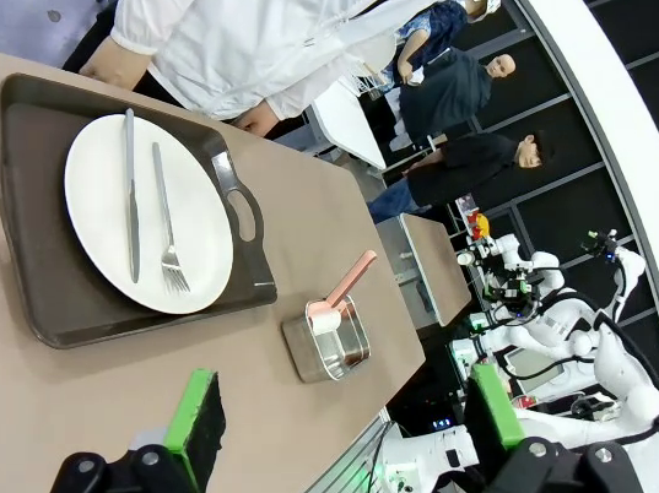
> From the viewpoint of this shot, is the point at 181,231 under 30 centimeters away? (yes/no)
no
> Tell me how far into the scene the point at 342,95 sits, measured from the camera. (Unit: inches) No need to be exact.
It's about 64 inches away.
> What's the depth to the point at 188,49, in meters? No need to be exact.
It's roughly 0.63 meters from the lens.
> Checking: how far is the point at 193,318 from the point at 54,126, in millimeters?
It comes to 269 millimeters.
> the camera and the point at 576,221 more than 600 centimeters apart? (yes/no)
no
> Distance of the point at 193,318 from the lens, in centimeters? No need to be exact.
Its depth is about 49 centimeters.
